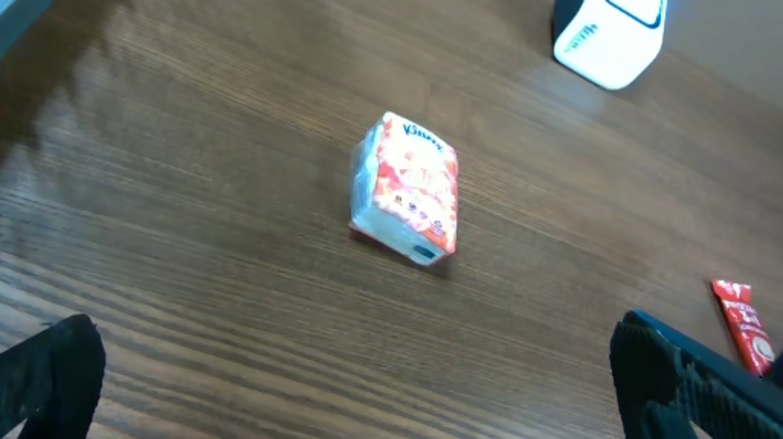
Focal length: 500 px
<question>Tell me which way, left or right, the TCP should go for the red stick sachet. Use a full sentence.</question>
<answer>In the photo, the red stick sachet is found to the right of the gripper.</answer>
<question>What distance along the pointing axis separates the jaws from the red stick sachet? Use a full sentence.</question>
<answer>Projected onto the approach axis, the distance from the fingertips to the red stick sachet comes to 21.7 cm.</answer>
